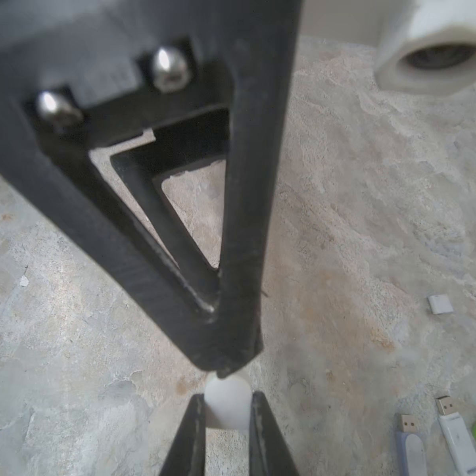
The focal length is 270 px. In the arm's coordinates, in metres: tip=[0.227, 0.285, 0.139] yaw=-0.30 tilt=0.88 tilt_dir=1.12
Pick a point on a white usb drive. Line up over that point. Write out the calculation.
White usb drive: pixel (224, 412)
Spot straight below the gripper: (227, 404)
Gap right in the image ≈ -0.003 m
Gap up in the image ≈ -0.001 m
Image right, in the arm's axes = (cos(yaw), sin(yaw)) = (cos(-0.30), sin(-0.30)) = (0.955, -0.296)
Image up, in the arm's axes = (-sin(yaw), cos(yaw)) = (0.296, 0.955)
Move = gap right × image right + gap up × image up = -0.003 × (0.955, -0.296) + (-0.001) × (0.296, 0.955) = (-0.003, 0.000) m
New position = tip + move = (0.227, 0.285) + (-0.003, 0.000) = (0.224, 0.285) m
Distance to move = √((-0.003)² + 0.000²) = 0.003 m
Lined up before the move (within 0.02 m)? 0.003 < 0.02, so yes
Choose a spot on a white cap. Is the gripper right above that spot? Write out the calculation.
White cap: pixel (441, 304)
Spot straight below the gripper: (227, 404)
Gap right in the image ≈ 0.230 m
Gap up in the image ≈ 0.069 m
Image right, in the arm's axes = (cos(yaw), sin(yaw)) = (cos(-0.30), sin(-0.30)) = (0.955, -0.296)
Image up, in the arm's axes = (-sin(yaw), cos(yaw)) = (0.296, 0.955)
Move = gap right × image right + gap up × image up = 0.230 × (0.955, -0.296) + 0.069 × (0.296, 0.955) = (0.240, -0.002) m
New position = tip + move = (0.227, 0.285) + (0.240, -0.002) = (0.467, 0.283) m
Distance to move = √(0.240² + (-0.002)²) = 0.240 m
Lined up (within 0.02 m)? 0.240 ≥ 0.02, so no
